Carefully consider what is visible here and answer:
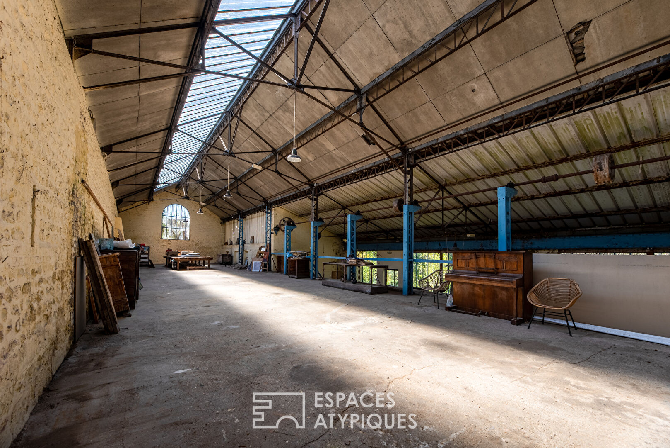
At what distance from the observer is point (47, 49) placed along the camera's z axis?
2.82 m

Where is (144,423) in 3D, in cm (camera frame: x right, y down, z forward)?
(-135, 141, 205)

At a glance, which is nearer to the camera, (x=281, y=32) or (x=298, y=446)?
(x=298, y=446)

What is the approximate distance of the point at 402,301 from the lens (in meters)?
7.46

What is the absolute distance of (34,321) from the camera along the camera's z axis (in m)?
2.36

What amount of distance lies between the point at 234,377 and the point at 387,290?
728 cm

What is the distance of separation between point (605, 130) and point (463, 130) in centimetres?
289

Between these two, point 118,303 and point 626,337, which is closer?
point 626,337

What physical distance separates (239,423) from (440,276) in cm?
639

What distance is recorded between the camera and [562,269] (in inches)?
213

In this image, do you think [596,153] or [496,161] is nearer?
[596,153]

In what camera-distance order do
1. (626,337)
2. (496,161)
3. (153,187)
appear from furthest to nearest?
(153,187), (496,161), (626,337)

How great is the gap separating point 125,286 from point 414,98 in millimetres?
7864

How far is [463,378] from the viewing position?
9.34 ft

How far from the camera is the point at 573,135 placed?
6.76 m

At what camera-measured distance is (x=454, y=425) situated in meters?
2.07

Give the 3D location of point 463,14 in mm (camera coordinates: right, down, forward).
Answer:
(2400, -3895, 5410)

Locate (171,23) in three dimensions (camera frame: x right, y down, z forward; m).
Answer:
(-2.57, -3.14, 4.57)

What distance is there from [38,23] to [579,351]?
267 inches

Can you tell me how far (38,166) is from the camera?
248 centimetres

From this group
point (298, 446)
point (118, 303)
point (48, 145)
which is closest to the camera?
point (298, 446)

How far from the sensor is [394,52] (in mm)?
6582

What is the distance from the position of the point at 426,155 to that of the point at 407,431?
8.11 m
